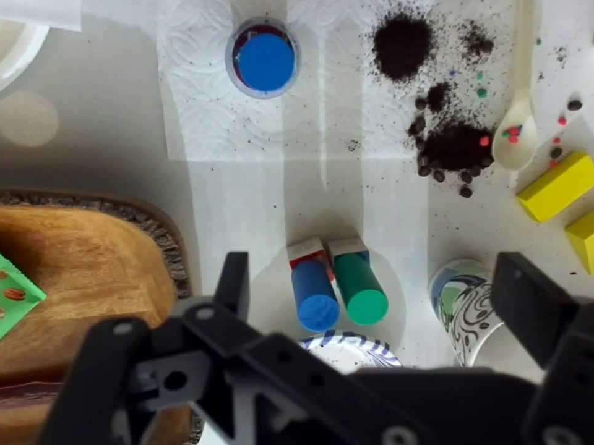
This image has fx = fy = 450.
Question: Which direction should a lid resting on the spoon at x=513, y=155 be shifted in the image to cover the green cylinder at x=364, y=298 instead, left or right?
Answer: left

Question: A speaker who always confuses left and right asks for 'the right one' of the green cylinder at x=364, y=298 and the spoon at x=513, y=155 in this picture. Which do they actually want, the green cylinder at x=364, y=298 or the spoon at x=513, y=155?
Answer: the green cylinder

